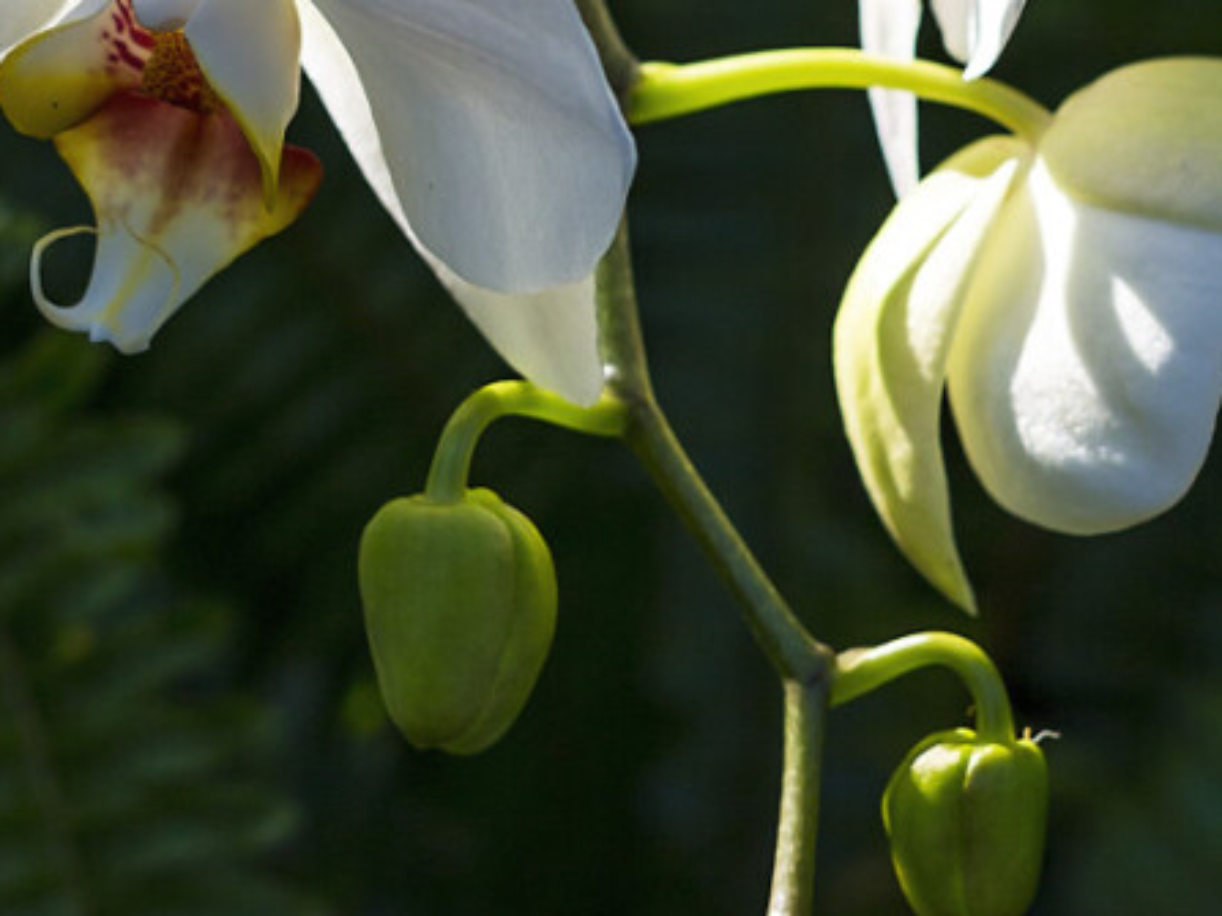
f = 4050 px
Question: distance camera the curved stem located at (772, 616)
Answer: Looks like 32.9cm.

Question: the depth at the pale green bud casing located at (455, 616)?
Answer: The camera is 31.9cm from the pale green bud casing located at (455, 616).

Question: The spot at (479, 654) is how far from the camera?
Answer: That's 31.9cm.

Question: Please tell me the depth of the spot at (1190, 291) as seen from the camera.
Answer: Maybe 33.2cm.

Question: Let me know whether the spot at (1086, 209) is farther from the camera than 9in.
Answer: Yes.

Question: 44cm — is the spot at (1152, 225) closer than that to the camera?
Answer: Yes.

